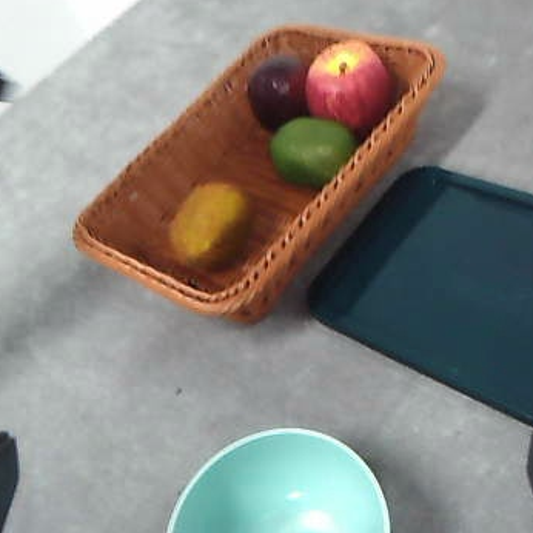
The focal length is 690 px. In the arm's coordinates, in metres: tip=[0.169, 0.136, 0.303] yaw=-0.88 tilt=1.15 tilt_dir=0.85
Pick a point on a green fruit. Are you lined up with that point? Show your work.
Green fruit: pixel (310, 148)
Where the gripper would land if lowered vertically: below the picture
Gap right in the picture ≈ -0.042 m
Gap up in the picture ≈ 0.379 m
Picture right, in the arm's axes = (cos(yaw), sin(yaw)) = (cos(-0.88), sin(-0.88)) = (0.637, -0.771)
Picture up, in the arm's axes = (-sin(yaw), cos(yaw)) = (0.771, 0.637)
Move = gap right × picture right + gap up × picture up = -0.042 × (0.637, -0.771) + 0.379 × (0.771, 0.637) = (0.265, 0.274) m
New position = tip + move = (0.169, 0.136) + (0.265, 0.274) = (0.434, 0.410) m
Distance to move = √(0.265² + 0.274²) = 0.381 m
Lined up (within 0.02 m)? 0.381 ≥ 0.02, so no
